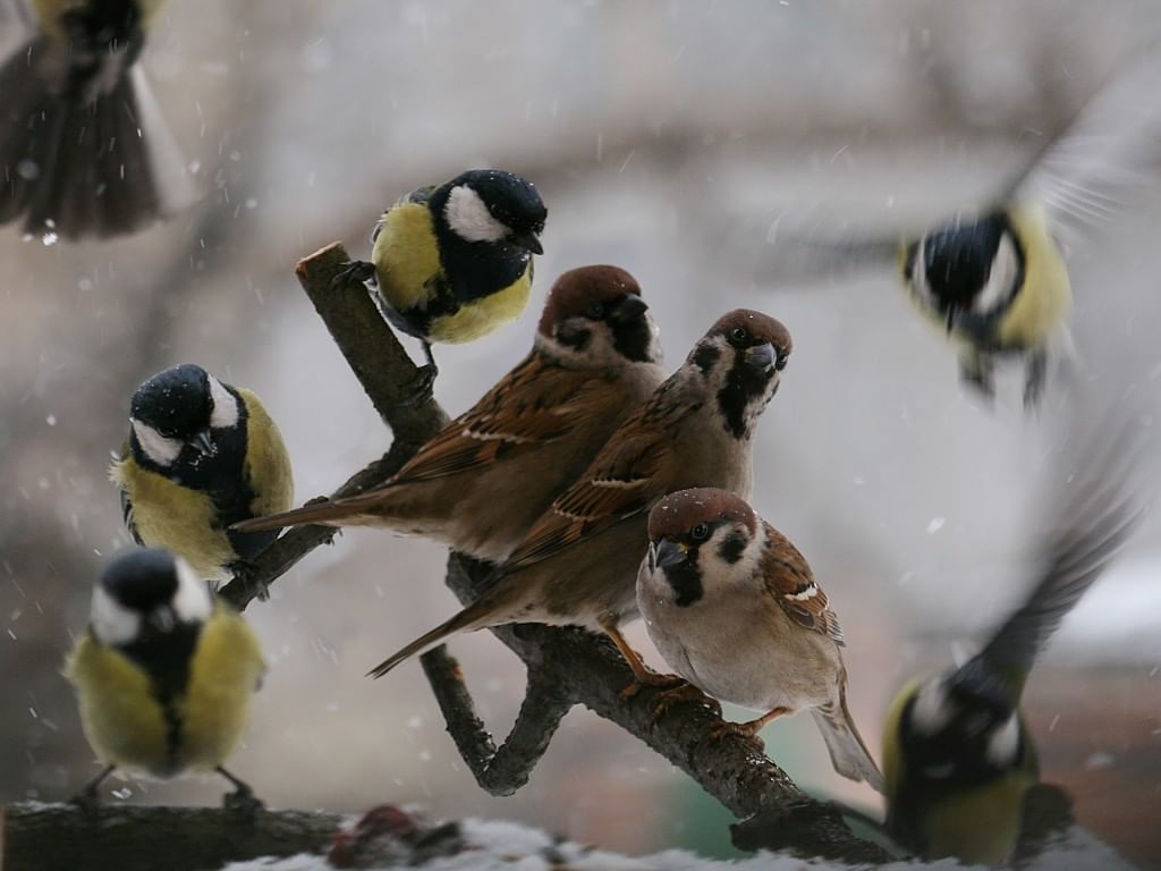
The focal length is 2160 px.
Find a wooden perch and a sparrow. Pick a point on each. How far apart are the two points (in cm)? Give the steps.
Wooden perch: at (539, 648), depth ≈ 63.1 cm
Sparrow: at (519, 426), depth ≈ 59.8 cm
Difference across the image ≈ 6.5 cm
Depth difference = 63.1 - 59.8 = 3.3 cm
Distance = sqrt(difference across the image^2 + depth difference^2) = sqrt(6.5^2 + 3.3^2) = 7.3 cm
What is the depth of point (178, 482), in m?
0.642
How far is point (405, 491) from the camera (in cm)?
58.9
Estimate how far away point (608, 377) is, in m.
0.595
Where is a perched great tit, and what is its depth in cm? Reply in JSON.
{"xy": [162, 674], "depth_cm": 57.5}
